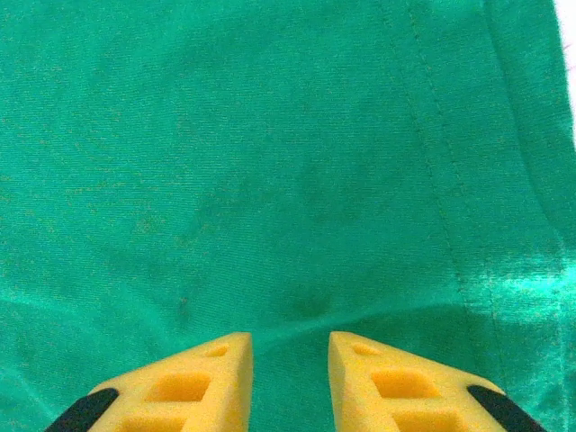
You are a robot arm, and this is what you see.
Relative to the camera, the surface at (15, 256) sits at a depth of 13.6 cm.
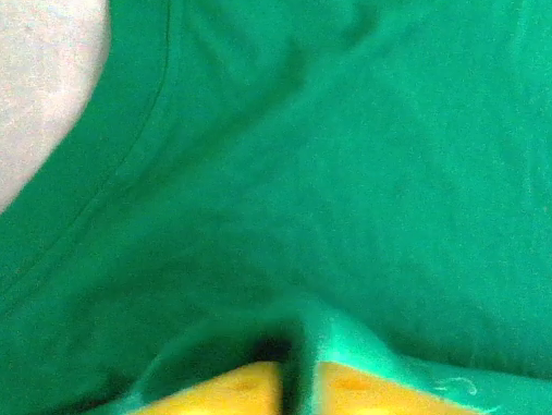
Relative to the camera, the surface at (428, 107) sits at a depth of 23.5 cm.
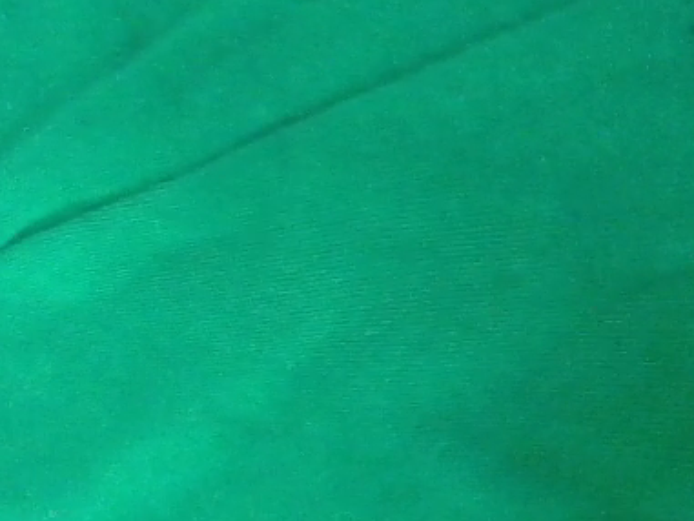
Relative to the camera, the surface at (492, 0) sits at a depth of 8.6 cm.
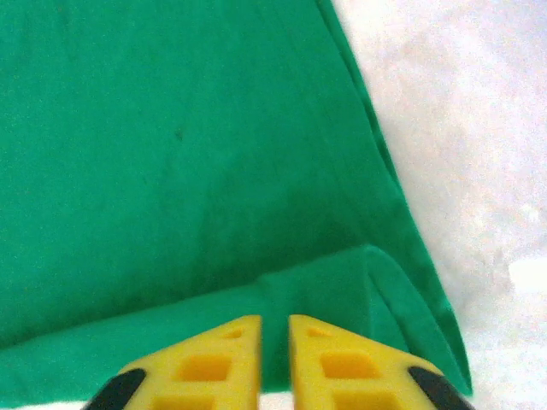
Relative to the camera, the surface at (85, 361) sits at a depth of 17.8 cm.
